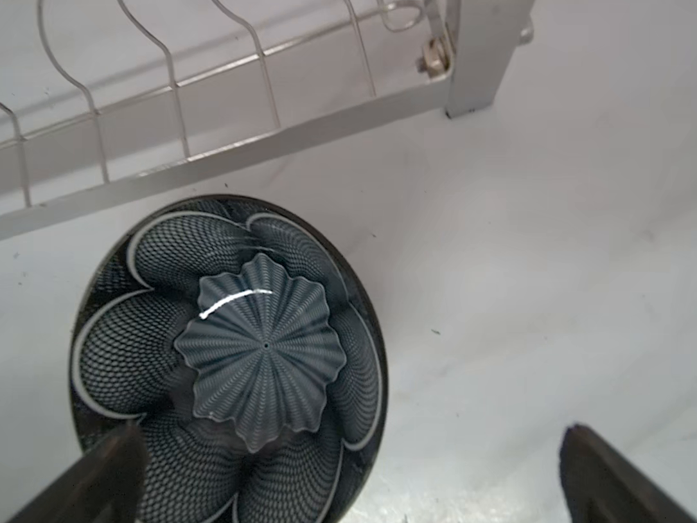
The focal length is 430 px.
Who's farther from the camera here, the point at column 130, row 462 or the dark navy bowl near column 225, row 374? Reply in plain English.

The dark navy bowl near column 225, row 374 is farther.

Along the optical axis, what's the offset from the point at column 281, row 221 to the point at column 313, row 204? (in cm) Reply in plain English.

About 5.4 cm.

Can you measure the point at column 313, row 204 to the dark navy bowl near column 225, row 374? (in cm) Reply in plain English.

They're about 8.2 cm apart.

distance from the point at column 194, row 460 to the point at column 405, row 356? (in cm) Reply in plain English.

roughly 9.3 cm

The point at column 405, row 356 is how far from the camera? (in cm) Reply in plain English.

The point at column 405, row 356 sits about 19.8 cm away.

I want to know how far the point at column 194, row 460 is from the camera. (in cm) Reply in plain English.

Maybe 17.8 cm.

How far does the camera sit from the point at column 299, row 185? (in cm) Reply in plain English.

Somewhere near 20.2 cm.

